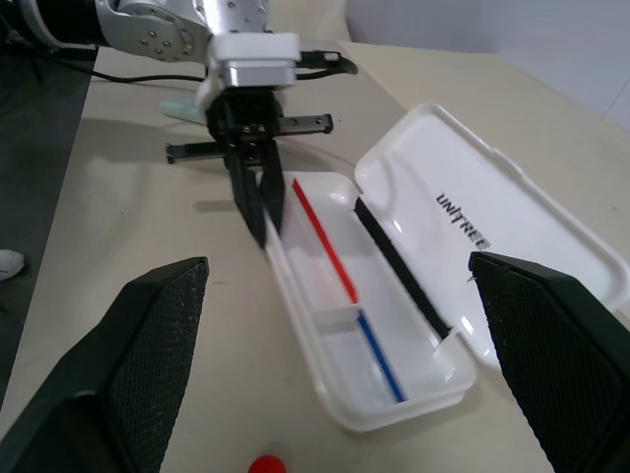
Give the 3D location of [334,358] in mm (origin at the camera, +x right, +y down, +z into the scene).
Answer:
(14, 70, 222)

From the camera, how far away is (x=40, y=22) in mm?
267

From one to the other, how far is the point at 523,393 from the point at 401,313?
0.172 meters

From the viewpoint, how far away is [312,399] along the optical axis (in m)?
0.200

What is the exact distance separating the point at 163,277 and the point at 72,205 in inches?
9.49

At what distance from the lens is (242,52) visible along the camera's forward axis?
207 millimetres

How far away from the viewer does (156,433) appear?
68 millimetres

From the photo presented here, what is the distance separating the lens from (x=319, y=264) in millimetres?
261

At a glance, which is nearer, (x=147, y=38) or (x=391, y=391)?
(x=391, y=391)

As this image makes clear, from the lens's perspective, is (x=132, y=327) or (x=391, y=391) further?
(x=391, y=391)

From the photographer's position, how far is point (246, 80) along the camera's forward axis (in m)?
0.213

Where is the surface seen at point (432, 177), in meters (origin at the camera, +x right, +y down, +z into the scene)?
(0.081, -0.038, 0.255)

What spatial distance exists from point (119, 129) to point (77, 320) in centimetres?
19.5

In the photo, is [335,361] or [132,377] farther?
[335,361]

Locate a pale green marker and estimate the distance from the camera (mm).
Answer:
(179, 110), 372 mm

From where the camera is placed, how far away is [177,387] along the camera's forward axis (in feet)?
0.260

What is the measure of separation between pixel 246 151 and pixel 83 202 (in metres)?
0.127

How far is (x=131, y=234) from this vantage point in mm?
259
